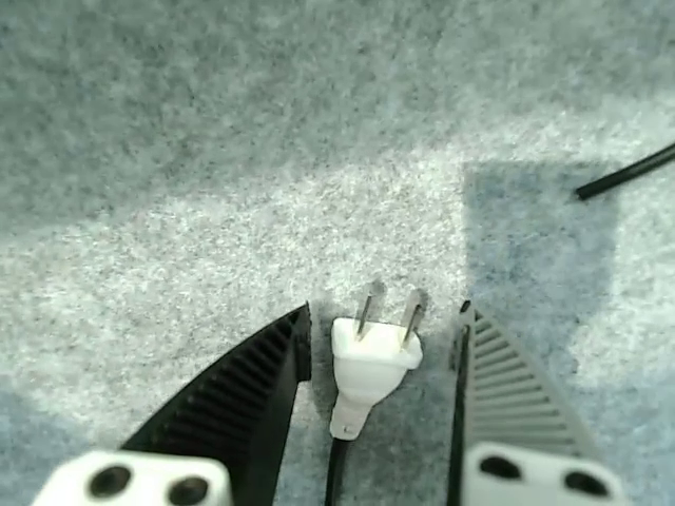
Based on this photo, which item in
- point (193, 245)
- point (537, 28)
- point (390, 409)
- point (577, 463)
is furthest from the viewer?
point (390, 409)

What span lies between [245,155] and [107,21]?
0.04m

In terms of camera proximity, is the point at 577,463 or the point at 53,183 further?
the point at 53,183

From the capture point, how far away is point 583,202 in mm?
115

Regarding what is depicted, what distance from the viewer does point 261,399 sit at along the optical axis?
0.320ft

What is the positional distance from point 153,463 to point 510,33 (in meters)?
0.11

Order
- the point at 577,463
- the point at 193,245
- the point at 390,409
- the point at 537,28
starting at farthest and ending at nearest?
the point at 390,409 > the point at 193,245 > the point at 537,28 > the point at 577,463

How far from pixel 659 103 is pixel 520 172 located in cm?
3.2

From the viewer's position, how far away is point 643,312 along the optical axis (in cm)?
12.7

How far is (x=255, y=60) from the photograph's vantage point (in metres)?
0.10

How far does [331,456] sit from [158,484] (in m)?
0.09

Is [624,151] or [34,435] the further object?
[34,435]

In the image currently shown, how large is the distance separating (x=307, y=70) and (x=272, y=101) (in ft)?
0.04

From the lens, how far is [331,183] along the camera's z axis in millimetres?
116

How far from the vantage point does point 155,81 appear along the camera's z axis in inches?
4.26

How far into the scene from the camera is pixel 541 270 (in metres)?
0.12

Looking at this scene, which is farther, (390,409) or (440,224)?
(390,409)

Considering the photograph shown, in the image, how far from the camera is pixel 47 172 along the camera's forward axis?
0.12 m

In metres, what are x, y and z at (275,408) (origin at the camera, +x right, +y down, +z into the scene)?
(-0.013, 0.033, 0.102)

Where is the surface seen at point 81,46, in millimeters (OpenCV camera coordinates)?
(-57, -46, 106)

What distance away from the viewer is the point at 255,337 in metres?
0.11

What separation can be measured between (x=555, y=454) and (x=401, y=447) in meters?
0.08

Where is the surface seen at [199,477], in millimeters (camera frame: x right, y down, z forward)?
(-21, 34, 73)
